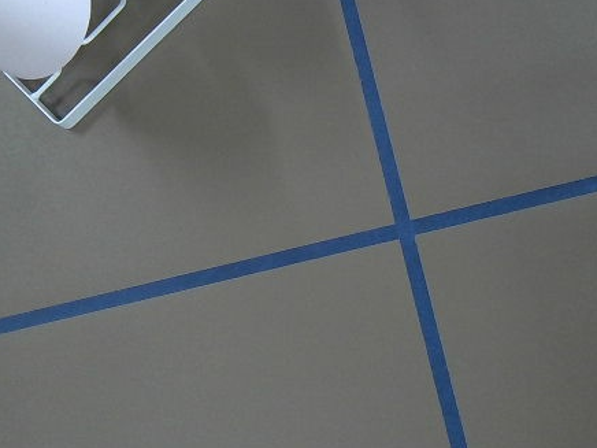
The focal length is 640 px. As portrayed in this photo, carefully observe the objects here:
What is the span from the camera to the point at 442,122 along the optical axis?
0.403 meters

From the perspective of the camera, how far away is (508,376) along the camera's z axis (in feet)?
1.258

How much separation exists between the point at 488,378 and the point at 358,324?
8.6cm

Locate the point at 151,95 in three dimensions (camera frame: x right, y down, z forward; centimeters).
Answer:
(-9.8, -8.6, 43.0)

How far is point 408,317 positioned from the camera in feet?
1.294

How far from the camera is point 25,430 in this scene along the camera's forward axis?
0.419 m

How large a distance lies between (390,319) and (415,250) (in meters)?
0.046

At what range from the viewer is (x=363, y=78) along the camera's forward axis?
0.412 meters

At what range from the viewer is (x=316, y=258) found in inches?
15.96

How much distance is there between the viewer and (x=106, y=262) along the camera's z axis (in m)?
0.423

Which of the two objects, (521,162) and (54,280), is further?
(54,280)

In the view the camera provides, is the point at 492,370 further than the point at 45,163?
No

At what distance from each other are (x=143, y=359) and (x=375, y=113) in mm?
217

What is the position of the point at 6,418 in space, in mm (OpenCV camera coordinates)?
(-186, 124, 422)

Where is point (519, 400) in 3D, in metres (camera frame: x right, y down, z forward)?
(0.134, 0.107, 0.381)

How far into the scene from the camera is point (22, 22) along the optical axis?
31.9cm

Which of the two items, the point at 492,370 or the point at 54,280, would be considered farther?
the point at 54,280

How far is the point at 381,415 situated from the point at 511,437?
79mm

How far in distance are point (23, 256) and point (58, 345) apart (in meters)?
0.063

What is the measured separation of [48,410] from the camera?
1.374 ft

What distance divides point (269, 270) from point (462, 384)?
138 millimetres
